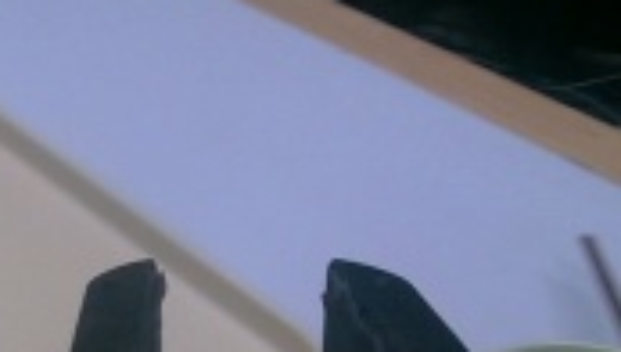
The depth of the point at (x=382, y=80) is 50 centimeters.
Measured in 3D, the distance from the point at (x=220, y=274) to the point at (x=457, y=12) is 188 centimeters.
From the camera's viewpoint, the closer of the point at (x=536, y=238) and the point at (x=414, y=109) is the point at (x=536, y=238).
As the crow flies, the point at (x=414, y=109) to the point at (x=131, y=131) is 17 centimeters.
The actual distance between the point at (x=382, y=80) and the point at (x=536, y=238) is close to 15 centimeters.
